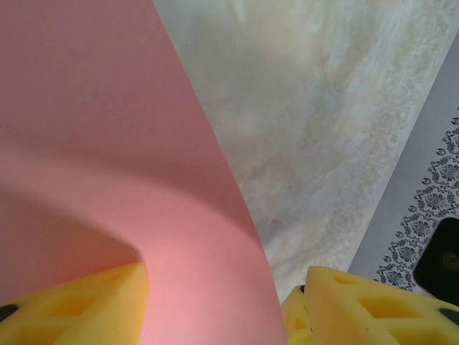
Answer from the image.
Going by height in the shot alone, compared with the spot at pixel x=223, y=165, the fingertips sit lower.
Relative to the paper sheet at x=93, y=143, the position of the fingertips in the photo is lower.
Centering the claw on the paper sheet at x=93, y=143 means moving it 4.0 cm to the left and 4.3 cm up.
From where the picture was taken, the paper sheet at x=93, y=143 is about 8.4 cm away.
